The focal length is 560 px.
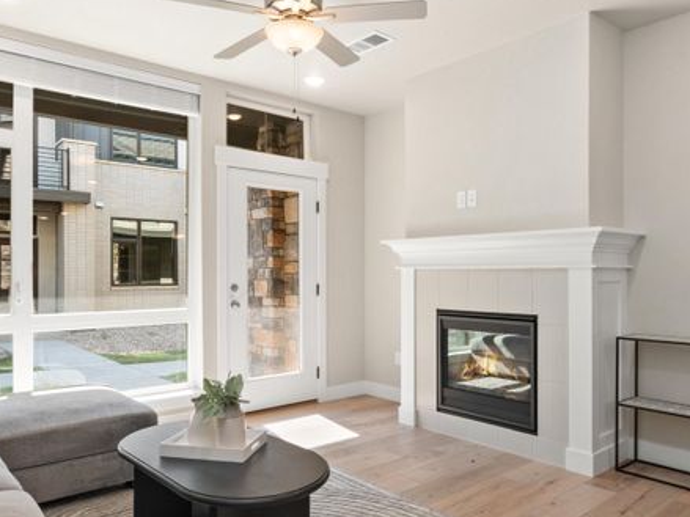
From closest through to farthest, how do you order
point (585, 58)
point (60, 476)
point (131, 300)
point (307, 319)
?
point (60, 476)
point (585, 58)
point (131, 300)
point (307, 319)

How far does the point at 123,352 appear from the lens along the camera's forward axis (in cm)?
403

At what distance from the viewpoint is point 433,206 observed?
417cm

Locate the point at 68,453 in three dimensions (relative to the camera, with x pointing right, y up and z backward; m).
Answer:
(-1.35, -0.95, -2.66)

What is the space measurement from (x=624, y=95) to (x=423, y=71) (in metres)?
1.40

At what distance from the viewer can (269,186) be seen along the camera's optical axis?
479cm

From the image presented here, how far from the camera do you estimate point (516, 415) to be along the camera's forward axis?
357 centimetres

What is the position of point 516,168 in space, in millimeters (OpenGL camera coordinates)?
(1103, 572, -3637)

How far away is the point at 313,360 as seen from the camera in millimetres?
5017

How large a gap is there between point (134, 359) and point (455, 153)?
9.13 feet

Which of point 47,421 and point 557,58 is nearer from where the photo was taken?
point 47,421

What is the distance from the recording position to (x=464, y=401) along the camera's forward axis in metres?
3.88

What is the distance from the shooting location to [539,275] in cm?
346

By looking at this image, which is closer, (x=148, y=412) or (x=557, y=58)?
(x=148, y=412)

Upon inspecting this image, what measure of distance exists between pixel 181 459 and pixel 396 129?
3760 mm

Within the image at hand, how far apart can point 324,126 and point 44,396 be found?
3271mm

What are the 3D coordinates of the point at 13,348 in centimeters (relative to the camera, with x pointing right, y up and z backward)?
(-214, -58, -355)

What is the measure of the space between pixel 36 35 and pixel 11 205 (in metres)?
1.10

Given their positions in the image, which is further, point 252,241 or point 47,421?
point 252,241

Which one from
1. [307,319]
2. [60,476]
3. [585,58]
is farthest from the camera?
[307,319]

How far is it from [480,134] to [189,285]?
7.97ft

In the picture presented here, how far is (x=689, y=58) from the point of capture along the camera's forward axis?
10.8 feet

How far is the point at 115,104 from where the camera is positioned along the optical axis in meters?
4.04
